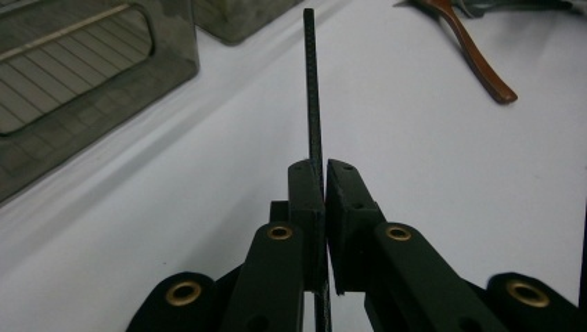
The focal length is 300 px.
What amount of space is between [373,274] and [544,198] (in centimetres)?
18.9

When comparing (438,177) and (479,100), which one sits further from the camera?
(479,100)

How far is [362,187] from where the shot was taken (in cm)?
8.8

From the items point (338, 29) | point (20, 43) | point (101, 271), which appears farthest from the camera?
point (338, 29)

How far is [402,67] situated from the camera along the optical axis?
0.247 metres

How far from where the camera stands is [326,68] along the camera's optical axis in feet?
0.761

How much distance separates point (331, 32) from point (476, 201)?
17.5cm

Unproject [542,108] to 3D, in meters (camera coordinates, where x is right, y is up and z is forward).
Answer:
(0.203, 0.047, 0.244)

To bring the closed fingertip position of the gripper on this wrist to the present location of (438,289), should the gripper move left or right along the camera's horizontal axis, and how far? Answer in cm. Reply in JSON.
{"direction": "right", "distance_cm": 1.7}

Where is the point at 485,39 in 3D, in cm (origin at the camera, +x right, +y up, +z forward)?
(18.5, 12.2, 28.7)

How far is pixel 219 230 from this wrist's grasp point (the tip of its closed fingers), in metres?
0.068

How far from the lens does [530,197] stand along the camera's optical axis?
19.4cm

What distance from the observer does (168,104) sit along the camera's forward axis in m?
0.193

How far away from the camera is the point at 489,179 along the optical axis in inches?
7.74

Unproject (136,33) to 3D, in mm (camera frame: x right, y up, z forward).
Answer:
(-80, 68, 152)

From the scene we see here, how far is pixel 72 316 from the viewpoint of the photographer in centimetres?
12.6

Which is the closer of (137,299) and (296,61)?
(137,299)

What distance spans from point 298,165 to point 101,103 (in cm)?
12.1

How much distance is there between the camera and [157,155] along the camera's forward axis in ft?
0.564

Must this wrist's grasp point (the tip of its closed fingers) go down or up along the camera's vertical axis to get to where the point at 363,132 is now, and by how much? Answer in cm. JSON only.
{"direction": "up", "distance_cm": 3.1}

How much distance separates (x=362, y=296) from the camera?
0.140 meters

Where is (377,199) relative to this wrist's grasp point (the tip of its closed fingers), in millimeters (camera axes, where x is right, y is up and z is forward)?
(40, -12, 63)

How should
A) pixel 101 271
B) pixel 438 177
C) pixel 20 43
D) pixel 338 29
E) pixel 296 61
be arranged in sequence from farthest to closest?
pixel 338 29 → pixel 296 61 → pixel 438 177 → pixel 101 271 → pixel 20 43

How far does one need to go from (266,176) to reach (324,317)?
98mm

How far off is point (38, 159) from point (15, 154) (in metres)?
0.010

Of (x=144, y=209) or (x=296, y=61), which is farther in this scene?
(x=296, y=61)

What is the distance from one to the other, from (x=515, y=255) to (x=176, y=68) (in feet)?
0.756
